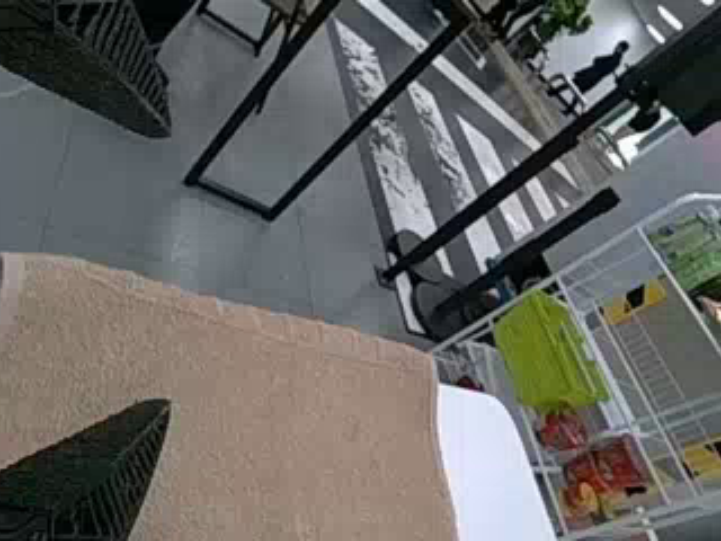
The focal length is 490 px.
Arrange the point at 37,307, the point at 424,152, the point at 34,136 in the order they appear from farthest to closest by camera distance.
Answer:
the point at 424,152
the point at 34,136
the point at 37,307

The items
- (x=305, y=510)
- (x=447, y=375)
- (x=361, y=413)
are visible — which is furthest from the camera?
(x=447, y=375)

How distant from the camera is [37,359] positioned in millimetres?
245

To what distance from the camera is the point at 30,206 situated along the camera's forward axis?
3.917 ft

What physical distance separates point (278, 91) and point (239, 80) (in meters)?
0.220

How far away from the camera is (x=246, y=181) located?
5.914ft

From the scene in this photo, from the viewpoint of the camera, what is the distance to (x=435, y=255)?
2519 mm

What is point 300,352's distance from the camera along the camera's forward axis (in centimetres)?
36.4

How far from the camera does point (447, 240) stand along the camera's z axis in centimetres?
190.2

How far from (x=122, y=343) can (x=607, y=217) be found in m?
2.347

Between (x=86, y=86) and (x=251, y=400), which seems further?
(x=251, y=400)

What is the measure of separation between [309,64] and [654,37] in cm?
764.6

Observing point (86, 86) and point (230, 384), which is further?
point (230, 384)

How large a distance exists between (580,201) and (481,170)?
1.716 metres

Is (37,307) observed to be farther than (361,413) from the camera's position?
No

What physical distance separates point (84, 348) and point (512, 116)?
6807mm

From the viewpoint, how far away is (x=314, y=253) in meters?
1.850

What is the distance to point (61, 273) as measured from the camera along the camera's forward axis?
26.2 cm

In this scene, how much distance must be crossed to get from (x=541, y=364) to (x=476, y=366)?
1.720 ft

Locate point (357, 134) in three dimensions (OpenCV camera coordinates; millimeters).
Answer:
(-10, -426, 1522)

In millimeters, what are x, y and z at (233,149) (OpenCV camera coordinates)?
(-482, -458, 1858)

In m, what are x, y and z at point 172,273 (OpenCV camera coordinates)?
(-0.523, 0.010, 1.365)

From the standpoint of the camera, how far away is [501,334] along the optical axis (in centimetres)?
158.2
